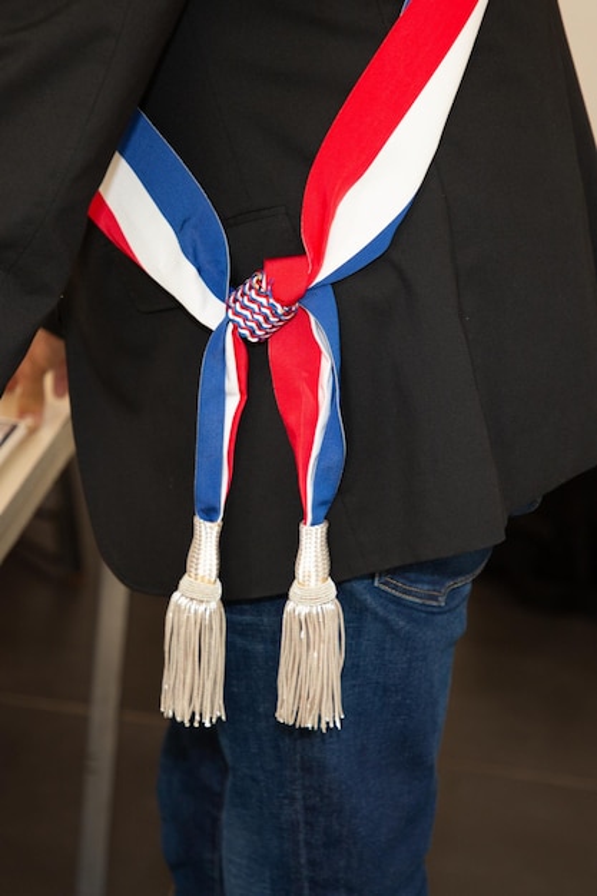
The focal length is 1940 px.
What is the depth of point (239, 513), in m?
1.599
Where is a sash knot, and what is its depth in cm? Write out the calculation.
Location: (256, 309)
Endpoints: (239, 286), (274, 332)
Span in pixels = sqrt((274 - 239)**2 + (332 - 286)**2) = 58 px
Real span ~ 4.5 cm
Depth = focal length * real span / span in pixels = 1940 * 4.5 / 58 = 150.5 cm
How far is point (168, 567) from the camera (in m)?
1.656
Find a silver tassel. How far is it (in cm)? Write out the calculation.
Location: (196, 636)
Endpoints: (188, 724), (204, 520)
Span in pixels = sqrt((204 - 188)**2 + (724 - 520)**2) = 205 px
Real span ~ 16.7 cm
Depth = focal length * real span / span in pixels = 1940 * 16.7 / 205 = 158.0 cm
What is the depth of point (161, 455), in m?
1.640
